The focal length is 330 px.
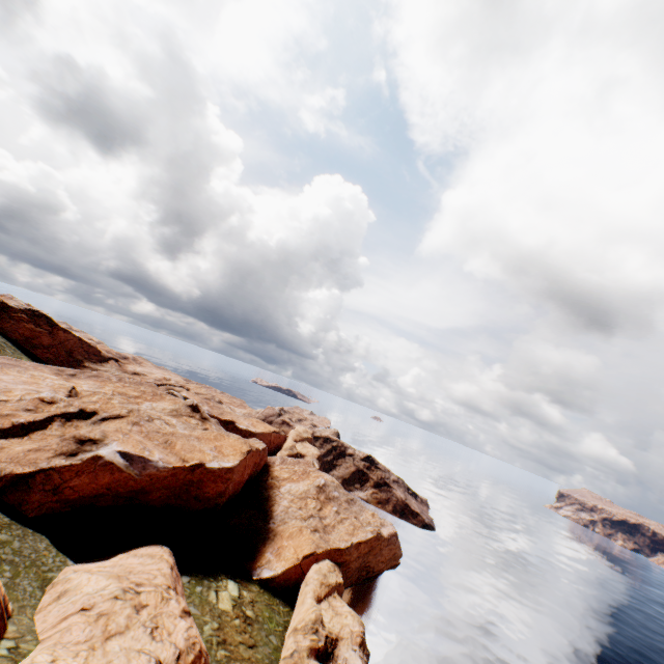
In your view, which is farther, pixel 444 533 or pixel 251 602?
pixel 444 533

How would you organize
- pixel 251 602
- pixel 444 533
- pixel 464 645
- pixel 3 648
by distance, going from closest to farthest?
pixel 3 648 → pixel 251 602 → pixel 464 645 → pixel 444 533

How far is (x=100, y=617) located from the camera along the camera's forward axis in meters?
19.0

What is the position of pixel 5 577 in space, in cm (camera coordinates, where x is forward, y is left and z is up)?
(2073, 2038, -1532)

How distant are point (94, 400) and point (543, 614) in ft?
257

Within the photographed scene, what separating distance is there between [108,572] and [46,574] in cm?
381

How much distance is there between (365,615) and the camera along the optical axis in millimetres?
40094

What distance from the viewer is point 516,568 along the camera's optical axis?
73.9 meters

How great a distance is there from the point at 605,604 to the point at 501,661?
5287 cm

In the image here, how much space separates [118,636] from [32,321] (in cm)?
6352

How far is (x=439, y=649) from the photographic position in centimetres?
3894

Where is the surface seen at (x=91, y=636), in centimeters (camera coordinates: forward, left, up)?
(1795, 1299, -1647)

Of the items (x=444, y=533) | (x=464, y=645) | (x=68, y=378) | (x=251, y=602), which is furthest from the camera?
(x=444, y=533)

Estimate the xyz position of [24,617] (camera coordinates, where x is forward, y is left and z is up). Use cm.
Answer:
(1916, 1775, -1649)

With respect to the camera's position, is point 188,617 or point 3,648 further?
point 188,617

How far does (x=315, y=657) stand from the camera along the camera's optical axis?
91.8 ft

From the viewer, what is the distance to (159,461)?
3412cm

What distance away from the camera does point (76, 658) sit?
16797 mm

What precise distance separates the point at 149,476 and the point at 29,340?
1865 inches

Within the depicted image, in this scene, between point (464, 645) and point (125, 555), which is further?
point (464, 645)

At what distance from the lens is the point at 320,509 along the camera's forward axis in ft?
168

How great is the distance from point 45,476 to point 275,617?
2473 cm

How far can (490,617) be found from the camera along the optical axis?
4984 cm
